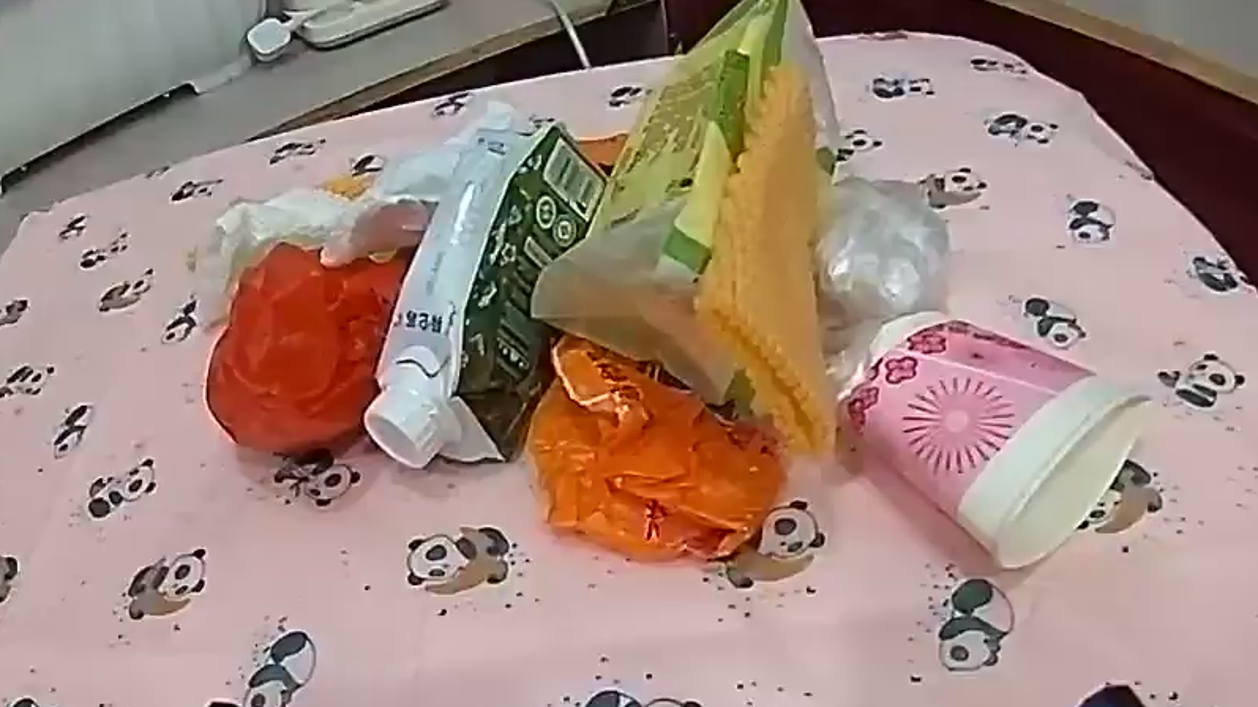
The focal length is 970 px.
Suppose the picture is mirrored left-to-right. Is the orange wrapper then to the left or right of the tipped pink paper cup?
right

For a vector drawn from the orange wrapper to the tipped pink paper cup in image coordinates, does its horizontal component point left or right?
right

